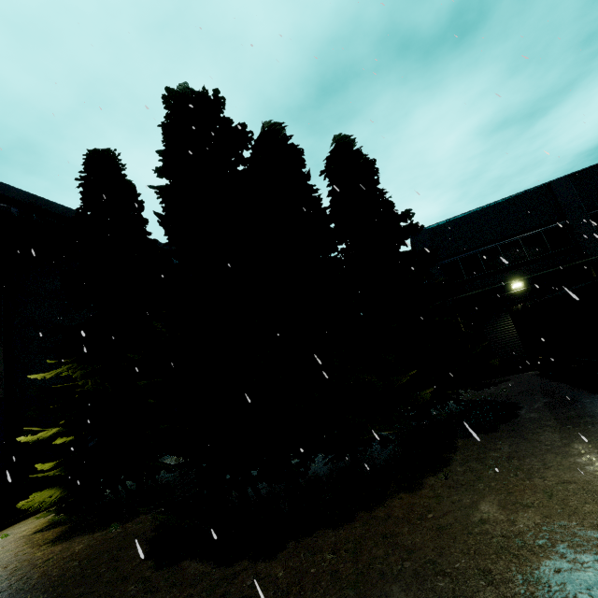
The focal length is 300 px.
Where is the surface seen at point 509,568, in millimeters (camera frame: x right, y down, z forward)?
(2779, 3555, 3943)

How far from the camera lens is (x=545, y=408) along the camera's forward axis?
9.91 meters

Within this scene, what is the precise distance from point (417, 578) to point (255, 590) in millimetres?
2515

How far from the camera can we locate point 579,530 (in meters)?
4.30

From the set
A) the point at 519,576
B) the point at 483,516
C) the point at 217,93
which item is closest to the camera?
the point at 519,576

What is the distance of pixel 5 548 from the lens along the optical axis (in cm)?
965

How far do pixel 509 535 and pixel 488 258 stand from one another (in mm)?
17584

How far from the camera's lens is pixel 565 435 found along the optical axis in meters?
7.49

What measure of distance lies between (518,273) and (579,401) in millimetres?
10154

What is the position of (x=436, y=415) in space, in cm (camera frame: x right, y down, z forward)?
(436, 368, 946)

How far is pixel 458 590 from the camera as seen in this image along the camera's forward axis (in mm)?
3803

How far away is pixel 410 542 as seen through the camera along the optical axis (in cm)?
496

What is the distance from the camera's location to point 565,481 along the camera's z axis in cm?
555

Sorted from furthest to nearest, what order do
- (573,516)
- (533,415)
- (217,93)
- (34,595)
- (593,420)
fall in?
(217,93), (533,415), (593,420), (34,595), (573,516)

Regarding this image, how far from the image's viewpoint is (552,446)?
7.11 metres

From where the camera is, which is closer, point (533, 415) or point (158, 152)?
point (533, 415)

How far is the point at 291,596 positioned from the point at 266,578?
73 centimetres

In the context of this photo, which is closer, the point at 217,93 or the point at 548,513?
the point at 548,513

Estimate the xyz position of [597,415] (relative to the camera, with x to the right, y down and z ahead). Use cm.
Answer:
(825, 322, 827)

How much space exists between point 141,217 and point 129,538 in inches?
491

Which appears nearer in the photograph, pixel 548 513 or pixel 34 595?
pixel 548 513

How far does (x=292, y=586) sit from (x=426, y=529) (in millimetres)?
2422

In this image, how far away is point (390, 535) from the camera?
5.27 meters
